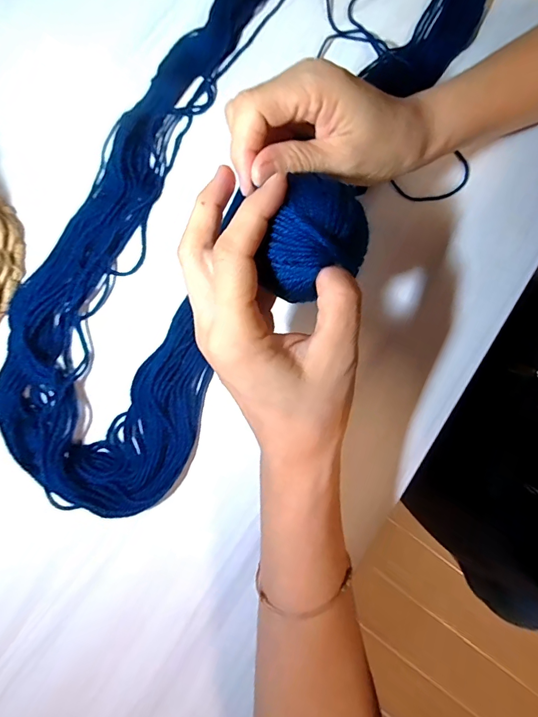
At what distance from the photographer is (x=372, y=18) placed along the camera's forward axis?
272 mm

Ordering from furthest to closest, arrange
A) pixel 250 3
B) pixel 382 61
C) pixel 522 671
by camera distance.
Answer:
pixel 522 671 → pixel 250 3 → pixel 382 61

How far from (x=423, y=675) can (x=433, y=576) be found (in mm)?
204

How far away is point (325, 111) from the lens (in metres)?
0.17

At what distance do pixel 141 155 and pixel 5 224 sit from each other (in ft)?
0.35

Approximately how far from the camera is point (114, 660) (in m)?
0.32

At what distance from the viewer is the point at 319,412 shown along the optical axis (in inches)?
6.99

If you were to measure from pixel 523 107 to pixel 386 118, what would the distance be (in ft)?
0.37

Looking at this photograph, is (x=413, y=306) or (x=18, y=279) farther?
(x=18, y=279)

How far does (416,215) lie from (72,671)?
37.4cm

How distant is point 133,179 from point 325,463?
0.24m

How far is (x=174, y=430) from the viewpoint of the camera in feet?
0.92

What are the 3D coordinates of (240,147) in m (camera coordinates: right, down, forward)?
(-0.011, -0.100, 0.173)

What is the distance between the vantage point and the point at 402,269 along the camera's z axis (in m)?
0.26

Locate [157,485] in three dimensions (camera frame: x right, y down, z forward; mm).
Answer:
(-62, 70, 282)

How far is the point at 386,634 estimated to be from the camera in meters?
1.05

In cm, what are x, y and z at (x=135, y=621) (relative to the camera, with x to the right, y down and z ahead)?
(-7.8, 16.2, 31.8)

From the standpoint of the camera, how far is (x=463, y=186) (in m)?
0.26

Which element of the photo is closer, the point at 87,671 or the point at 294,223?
the point at 294,223

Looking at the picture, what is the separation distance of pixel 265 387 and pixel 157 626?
0.22m

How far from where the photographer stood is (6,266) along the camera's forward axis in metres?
0.31

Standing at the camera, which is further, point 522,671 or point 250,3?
point 522,671

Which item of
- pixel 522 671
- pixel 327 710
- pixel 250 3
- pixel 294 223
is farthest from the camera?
pixel 522 671
